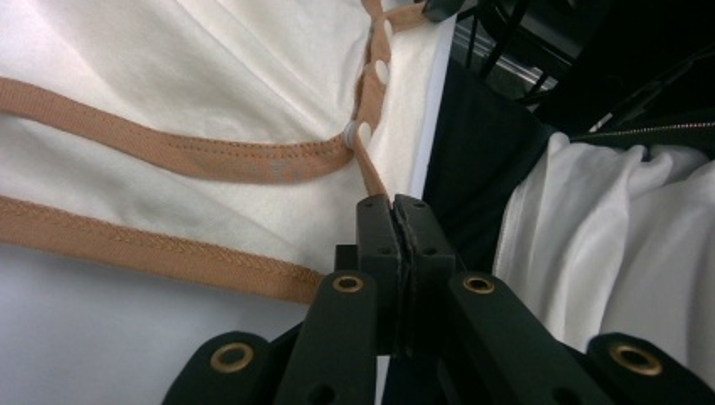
From the viewpoint of this photo, the tan trim strip seen at <371, 174> is 12.2 cm away.
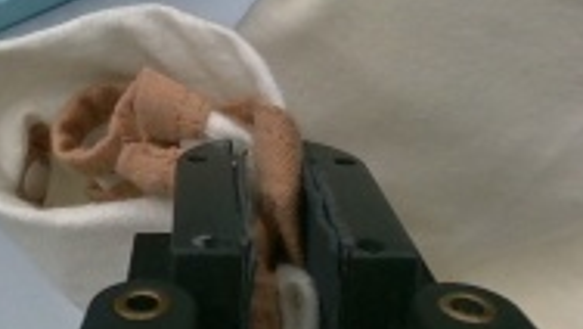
From the viewpoint of this photo, point <516, 237> is 12.7 cm away.
